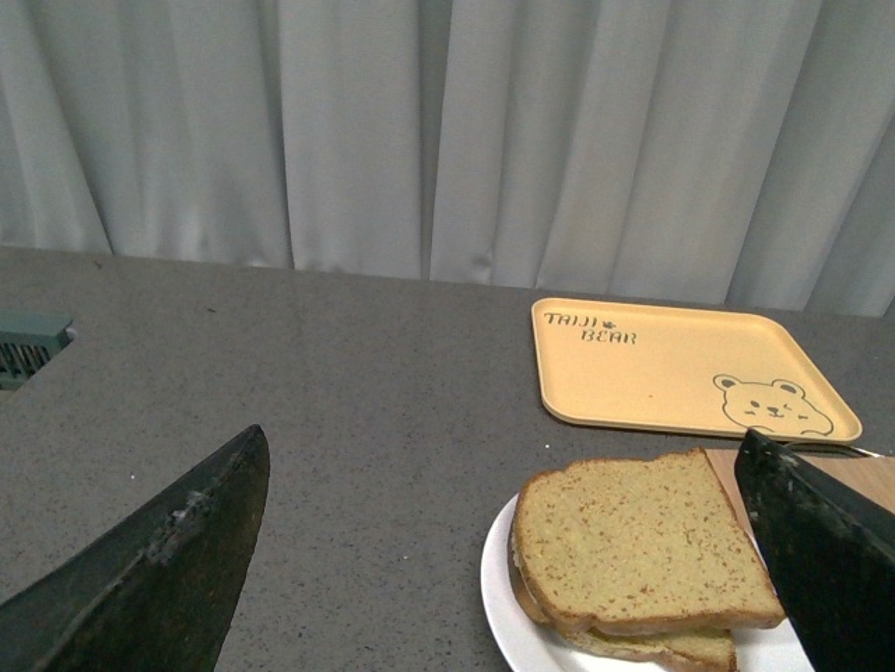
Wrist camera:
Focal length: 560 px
alignment offset from the gripper axis to the plate @ (533, 647) ... 4.0 centimetres to the right; 24.4 centimetres down.
the plate @ (533, 647) depth along approach from the fingertips ... 11.0 centimetres.
